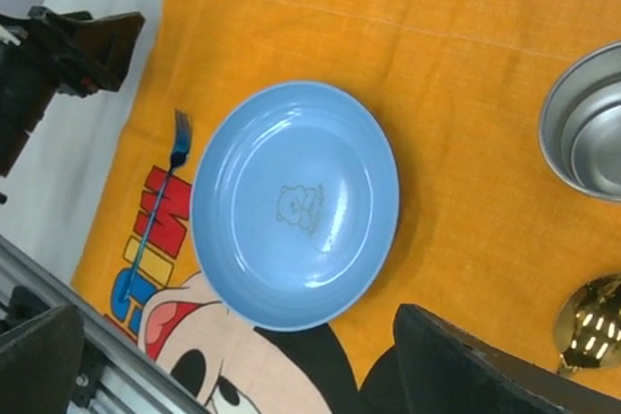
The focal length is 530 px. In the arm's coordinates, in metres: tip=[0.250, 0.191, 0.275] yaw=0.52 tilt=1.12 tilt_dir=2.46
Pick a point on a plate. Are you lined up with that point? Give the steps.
Plate: pixel (296, 186)
Spot straight below the gripper: (468, 313)
Gap right in the image ≈ -0.132 m
Gap up in the image ≈ 0.106 m
Image right, in the arm's axes = (cos(yaw), sin(yaw)) = (cos(0.52), sin(0.52)) = (0.868, 0.497)
Image up, in the arm's axes = (-sin(yaw), cos(yaw)) = (-0.497, 0.868)
Move = gap right × image right + gap up × image up = -0.132 × (0.868, 0.497) + 0.106 × (-0.497, 0.868) = (-0.167, 0.026) m
Goal = tip + move = (0.250, 0.191) + (-0.167, 0.026) = (0.083, 0.217) m
Distance to move = √((-0.167)² + 0.026²) = 0.169 m
Lined up (within 0.02 m)? 0.169 ≥ 0.02, so no
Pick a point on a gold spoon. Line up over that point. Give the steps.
Gold spoon: pixel (601, 325)
Spot straight below the gripper: (468, 313)
Gap right in the image ≈ 0.077 m
Gap up in the image ≈ -0.006 m
Image right, in the arm's axes = (cos(yaw), sin(yaw)) = (cos(0.52), sin(0.52)) = (0.868, 0.497)
Image up, in the arm's axes = (-sin(yaw), cos(yaw)) = (-0.497, 0.868)
Move = gap right × image right + gap up × image up = 0.077 × (0.868, 0.497) + (-0.006) × (-0.497, 0.868) = (0.070, 0.033) m
Goal = tip + move = (0.250, 0.191) + (0.070, 0.033) = (0.320, 0.224) m
Distance to move = √(0.070² + 0.033²) = 0.077 m
Lined up before the move (within 0.02 m)? 0.077 ≥ 0.02, so no
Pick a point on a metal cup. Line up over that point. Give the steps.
Metal cup: pixel (609, 117)
Spot straight below the gripper: (468, 313)
Gap right in the image ≈ 0.089 m
Gap up in the image ≈ 0.119 m
Image right, in the arm's axes = (cos(yaw), sin(yaw)) = (cos(0.52), sin(0.52)) = (0.868, 0.497)
Image up, in the arm's axes = (-sin(yaw), cos(yaw)) = (-0.497, 0.868)
Move = gap right × image right + gap up × image up = 0.089 × (0.868, 0.497) + 0.119 × (-0.497, 0.868) = (0.018, 0.148) m
Goal = tip + move = (0.250, 0.191) + (0.018, 0.148) = (0.268, 0.339) m
Distance to move = √(0.018² + 0.148²) = 0.149 m
Lined up before the move (within 0.02 m)? 0.149 ≥ 0.02, so no
